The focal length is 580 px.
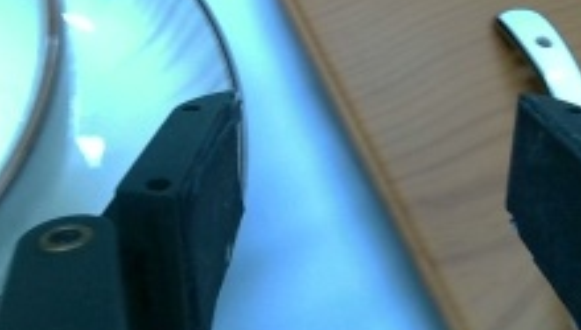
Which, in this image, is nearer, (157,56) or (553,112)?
(553,112)

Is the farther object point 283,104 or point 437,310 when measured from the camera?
point 283,104

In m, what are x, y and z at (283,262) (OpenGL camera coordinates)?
(-0.001, -0.027, -0.162)

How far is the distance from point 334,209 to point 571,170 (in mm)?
93

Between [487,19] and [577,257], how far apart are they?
0.444 feet

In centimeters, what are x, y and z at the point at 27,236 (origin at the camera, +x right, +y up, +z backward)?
(-3.3, -0.9, -7.5)

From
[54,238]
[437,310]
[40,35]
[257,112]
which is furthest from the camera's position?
[257,112]

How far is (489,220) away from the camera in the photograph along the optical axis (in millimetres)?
171

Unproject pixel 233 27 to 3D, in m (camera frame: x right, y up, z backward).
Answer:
(-0.018, 0.045, -0.188)

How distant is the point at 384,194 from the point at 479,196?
0.033 meters

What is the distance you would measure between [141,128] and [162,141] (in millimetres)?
79

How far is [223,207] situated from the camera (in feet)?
0.310

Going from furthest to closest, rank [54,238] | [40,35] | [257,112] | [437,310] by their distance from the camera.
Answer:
[257,112] > [437,310] > [40,35] > [54,238]

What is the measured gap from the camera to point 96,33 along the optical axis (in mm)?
172

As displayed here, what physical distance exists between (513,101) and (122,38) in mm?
126

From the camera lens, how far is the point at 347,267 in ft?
0.539

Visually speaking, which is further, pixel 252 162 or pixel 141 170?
pixel 252 162

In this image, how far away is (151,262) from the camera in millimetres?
78

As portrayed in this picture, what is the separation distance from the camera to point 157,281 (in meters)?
0.079

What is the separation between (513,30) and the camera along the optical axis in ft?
0.625

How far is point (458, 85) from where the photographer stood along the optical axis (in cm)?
18.7

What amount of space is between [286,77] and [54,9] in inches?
3.57

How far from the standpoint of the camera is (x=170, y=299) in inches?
3.12
